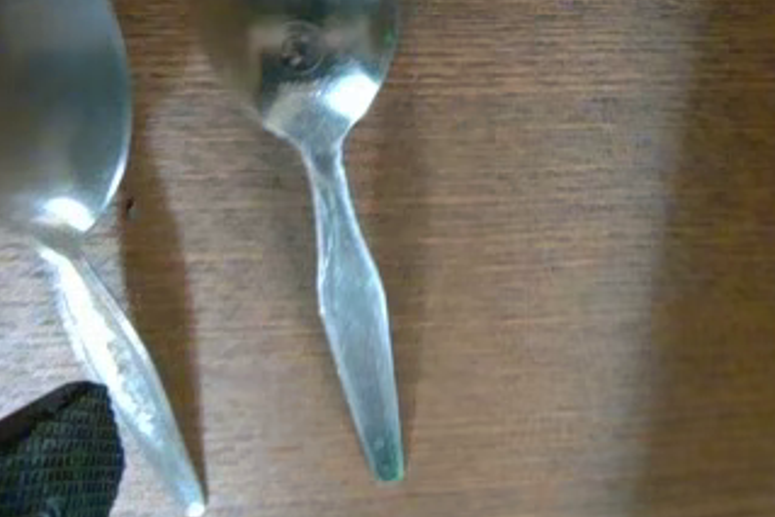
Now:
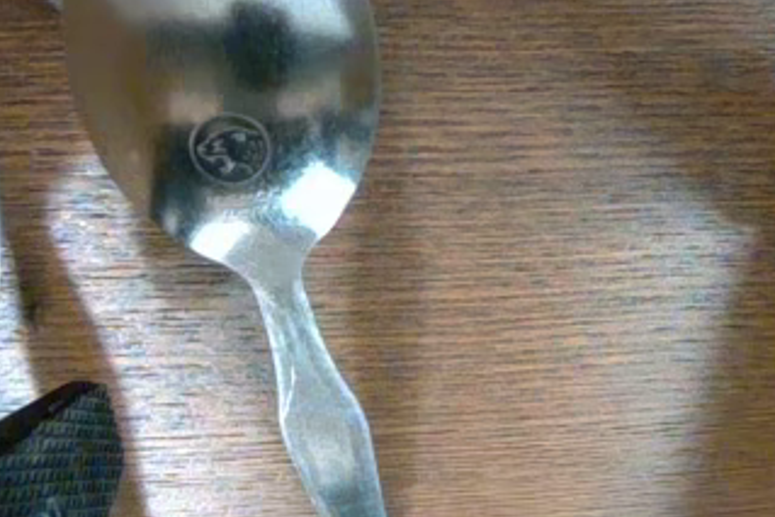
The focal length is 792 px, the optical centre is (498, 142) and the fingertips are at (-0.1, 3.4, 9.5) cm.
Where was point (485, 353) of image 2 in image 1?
[477, 252]
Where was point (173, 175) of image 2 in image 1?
[253, 78]
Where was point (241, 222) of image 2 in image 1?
[302, 103]
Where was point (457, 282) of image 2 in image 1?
[455, 189]
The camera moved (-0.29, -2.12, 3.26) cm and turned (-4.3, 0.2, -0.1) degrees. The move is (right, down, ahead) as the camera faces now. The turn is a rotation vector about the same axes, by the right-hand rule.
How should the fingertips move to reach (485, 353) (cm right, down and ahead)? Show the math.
In image 1: (477, 252)
Lens distortion: small
With the camera's turn undone = (477, 252) rotated by (4.3, -0.2, 0.1) degrees = (474, 192)
Parallax in y = 192 - 353 = -161 px
Pixels from centre = 192 - 142 = 50 px
Depth = (focal length × move down - pixels from centre × move ahead) / parallax = (792 × (-2.12) - 50 × 3.26) / (-161) = (-1679.04 - 163) / (-161) = -1842.04 / (-161) = 11.4 cm
Right of the camera = (x - centre x) × depth / focal length = (485 - 498) × 11.4 / 792 = -0.2 cm
Down from the camera = (y - centre y) × depth / focal length = (353 - 142) × 11.4 / 792 = 3.0 cm
From the fingertips = (right, down, depth) - fingertips = (-0.2, 3.0, 11.4) - (-0.1, 3.4, 9.5) = (-0.1, -0.4, 1.9) cm
If I closed now, would that point be between the fingertips? no
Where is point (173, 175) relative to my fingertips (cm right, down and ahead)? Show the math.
In image 1: (253, 78)
Lens distortion: small
With the camera's turn undone = (253, 78) rotated by (4.3, -0.2, 0.1) degrees = (248, 17)
Parallax in y = 17 - 175 = -158 px
Pixels from centre = 17 - 142 = -125 px
Depth = (focal length × move down - pixels from centre × move ahead) / parallax = (792 × (-2.12) - (-125) × 3.26) / (-158) = (-1679.04 - (-407.5)) / (-158) = -1271.54 / (-158) = 8.0 cm
Right of the camera = (x - centre x) × depth / focal length = (173 - 498) × 8.0 / 792 = -3.3 cm
Down from the camera = (y - centre y) × depth / focal length = (175 - 142) × 8.0 / 792 = 0.3 cm
From the fingertips = (right, down, depth) - fingertips = (-3.3, 0.3, 8.0) - (-0.1, 3.4, 9.5) = (-3.2, -3.1, -1.5) cm
If I closed now, would that point be between the fingertips? no
